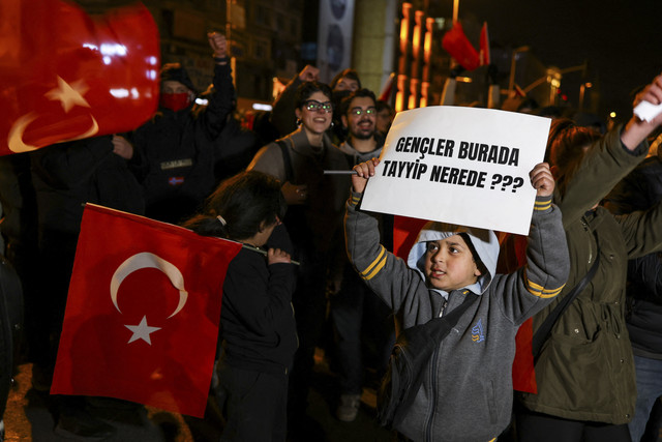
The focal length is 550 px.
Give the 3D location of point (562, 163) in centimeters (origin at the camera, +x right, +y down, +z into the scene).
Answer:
(122, -31, 289)

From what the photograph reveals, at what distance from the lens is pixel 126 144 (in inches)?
156

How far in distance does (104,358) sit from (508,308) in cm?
199

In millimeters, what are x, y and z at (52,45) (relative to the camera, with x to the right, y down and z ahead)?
(-1033, -652, 2031)

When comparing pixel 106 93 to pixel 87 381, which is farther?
pixel 87 381

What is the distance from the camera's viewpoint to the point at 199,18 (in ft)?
101

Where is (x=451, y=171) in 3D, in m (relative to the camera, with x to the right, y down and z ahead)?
(0.47, -0.19, 2.15)

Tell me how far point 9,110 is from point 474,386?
2.05m

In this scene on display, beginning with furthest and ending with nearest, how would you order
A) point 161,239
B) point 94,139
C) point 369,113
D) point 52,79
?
point 369,113, point 94,139, point 161,239, point 52,79

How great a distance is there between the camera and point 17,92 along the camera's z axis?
194 cm

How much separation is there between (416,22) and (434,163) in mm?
48783

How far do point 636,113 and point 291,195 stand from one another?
2422 millimetres

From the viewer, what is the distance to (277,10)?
37.9m

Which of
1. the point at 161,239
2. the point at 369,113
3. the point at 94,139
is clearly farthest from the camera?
the point at 369,113

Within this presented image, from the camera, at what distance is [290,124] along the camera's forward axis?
5258 mm

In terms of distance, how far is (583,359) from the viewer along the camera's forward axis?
255 centimetres

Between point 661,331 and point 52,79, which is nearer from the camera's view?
point 52,79

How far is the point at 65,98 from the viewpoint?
2.06 metres

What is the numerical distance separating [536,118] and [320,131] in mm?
2269

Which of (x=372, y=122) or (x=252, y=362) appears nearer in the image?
(x=252, y=362)

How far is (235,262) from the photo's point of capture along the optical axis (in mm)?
2699

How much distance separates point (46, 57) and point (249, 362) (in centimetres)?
162

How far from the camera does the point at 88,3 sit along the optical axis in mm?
2156
